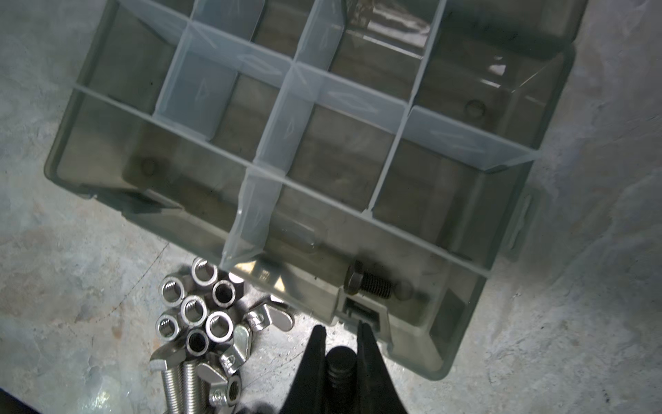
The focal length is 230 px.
(1) Depth to the black screw at (340, 366), please.
Solution: 7.0 cm.
(2) Answer this for the image: the spot at pixel (379, 188) closer to the camera than the spot at pixel (116, 307)? Answer yes or no.
Solution: Yes.
(3) So is the spot at pixel (349, 323) further from the camera than 20 cm, would you say? Answer yes or no.
Solution: No.
(4) Can you tell how far the spot at pixel (438, 141) is from the camera?
Solution: 16.1 cm.
(5) Find the distance between the spot at pixel (333, 106) and the camera.
Solution: 18.3 cm.
(6) distance from camera to the spot at pixel (595, 367)?
Solution: 16.7 cm.
